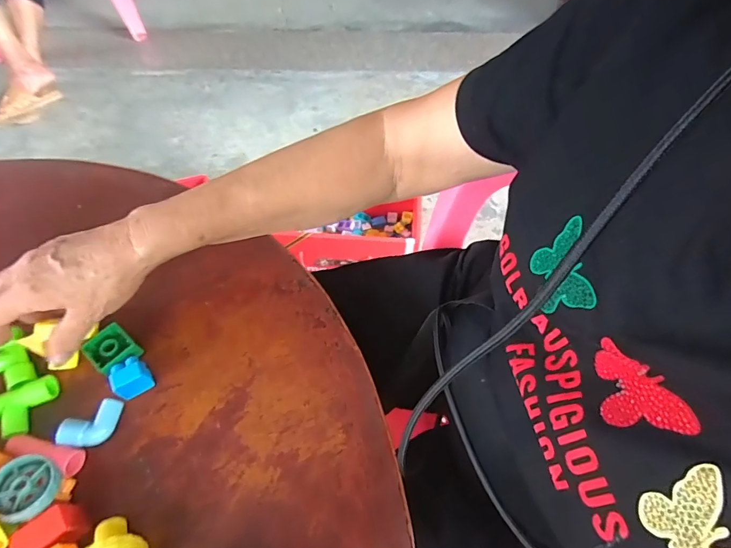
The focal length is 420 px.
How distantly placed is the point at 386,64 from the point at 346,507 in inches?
63.78

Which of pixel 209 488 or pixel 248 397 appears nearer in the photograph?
pixel 209 488

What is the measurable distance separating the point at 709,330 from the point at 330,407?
0.879ft

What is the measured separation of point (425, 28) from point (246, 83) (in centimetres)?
78.8

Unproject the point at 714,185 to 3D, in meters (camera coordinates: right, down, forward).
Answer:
(0.143, -0.036, 0.167)

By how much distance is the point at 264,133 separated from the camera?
1387mm

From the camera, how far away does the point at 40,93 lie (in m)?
1.514

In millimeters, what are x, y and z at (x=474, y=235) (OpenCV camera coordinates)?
(140, -51, 534)

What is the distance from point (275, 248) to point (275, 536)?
24.9cm

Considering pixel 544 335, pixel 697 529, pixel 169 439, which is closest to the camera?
pixel 697 529

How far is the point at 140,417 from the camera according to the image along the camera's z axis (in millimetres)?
356

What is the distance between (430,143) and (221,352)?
0.254m

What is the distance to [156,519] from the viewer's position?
0.312 meters

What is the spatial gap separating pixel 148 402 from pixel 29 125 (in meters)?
1.568

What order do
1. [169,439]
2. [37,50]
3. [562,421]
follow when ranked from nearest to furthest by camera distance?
[562,421], [169,439], [37,50]

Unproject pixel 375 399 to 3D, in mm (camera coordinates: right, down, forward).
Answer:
(9, 106, 359)

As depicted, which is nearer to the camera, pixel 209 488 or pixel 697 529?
pixel 697 529

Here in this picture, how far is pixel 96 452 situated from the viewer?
0.341 metres

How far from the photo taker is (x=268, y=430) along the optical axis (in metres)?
0.347

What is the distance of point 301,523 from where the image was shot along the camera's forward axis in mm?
315

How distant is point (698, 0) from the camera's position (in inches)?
6.73

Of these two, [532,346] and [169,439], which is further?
[169,439]

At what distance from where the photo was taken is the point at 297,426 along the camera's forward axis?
349 millimetres
